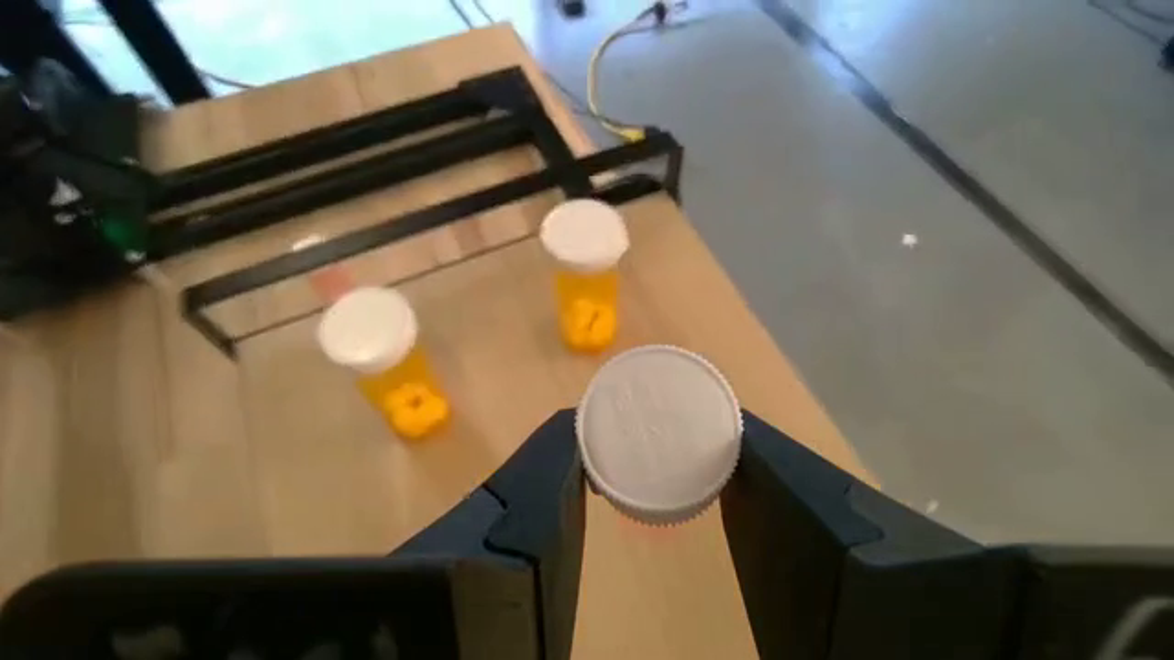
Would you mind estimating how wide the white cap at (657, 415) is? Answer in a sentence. The real-world width of the white cap at (657, 415) is close to 2.5 centimeters.
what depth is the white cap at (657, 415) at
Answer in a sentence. The scene depth at the white cap at (657, 415) is 9.0 centimeters.
